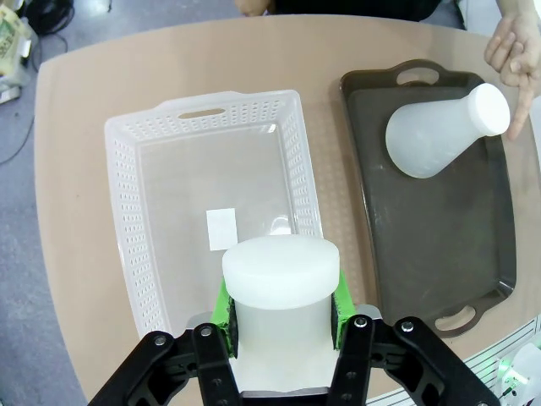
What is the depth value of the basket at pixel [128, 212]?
Estimated at 31.3 centimeters.

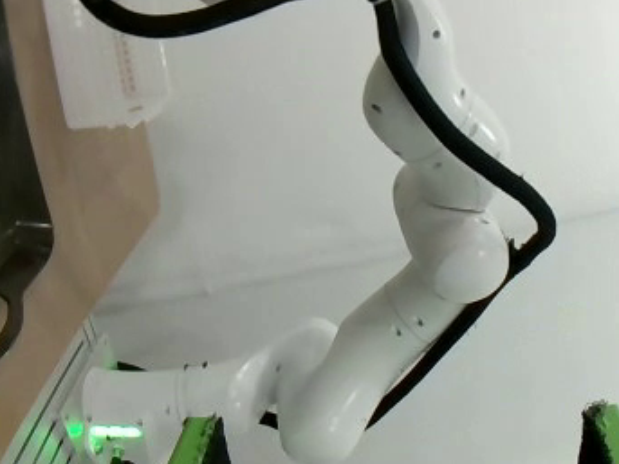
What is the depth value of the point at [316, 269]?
Estimated at 170.4 centimeters.

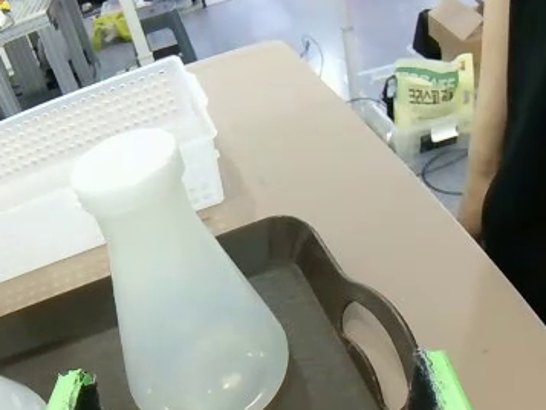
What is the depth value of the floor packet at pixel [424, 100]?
Estimated at 182.7 centimeters.

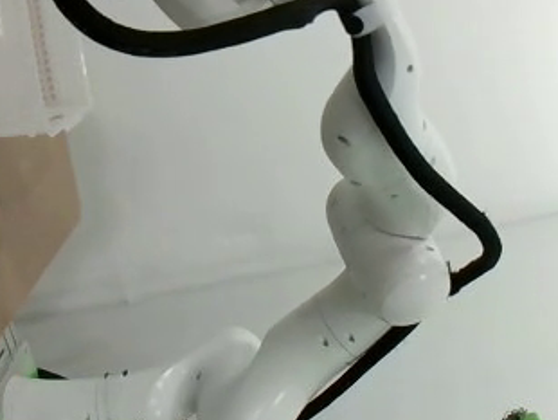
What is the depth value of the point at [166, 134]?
Estimated at 156.9 centimeters.

